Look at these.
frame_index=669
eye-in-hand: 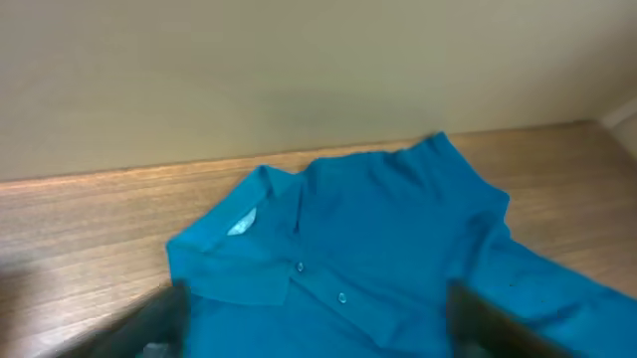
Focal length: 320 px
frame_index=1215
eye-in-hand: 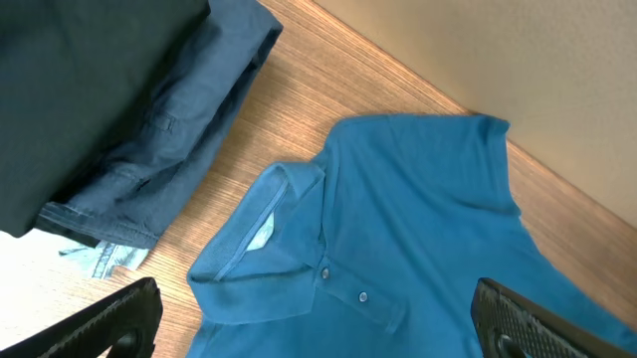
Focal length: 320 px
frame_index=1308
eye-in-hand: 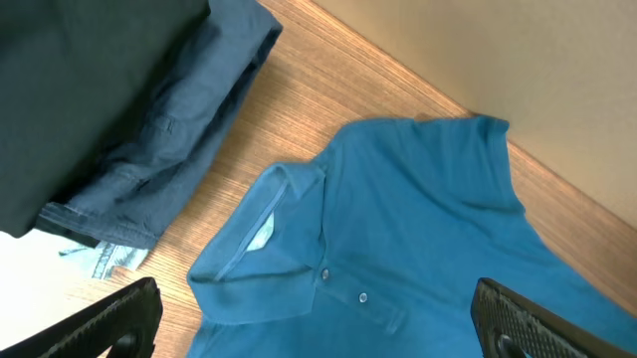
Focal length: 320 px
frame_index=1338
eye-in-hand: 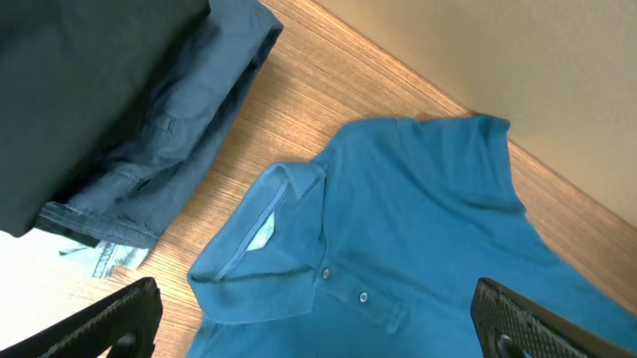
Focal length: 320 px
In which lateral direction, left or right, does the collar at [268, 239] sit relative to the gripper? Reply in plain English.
Left, I think.
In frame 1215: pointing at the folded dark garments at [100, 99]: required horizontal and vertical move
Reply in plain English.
14.3 centimeters to the left and 2.7 centimeters up should do it.
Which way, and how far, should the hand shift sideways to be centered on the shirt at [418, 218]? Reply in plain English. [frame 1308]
13.4 centimeters to the right, roughly.
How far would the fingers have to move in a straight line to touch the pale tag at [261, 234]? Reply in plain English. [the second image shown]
27.3 centimeters away.
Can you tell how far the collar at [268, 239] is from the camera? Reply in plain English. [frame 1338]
Its depth is about 36.3 centimeters.
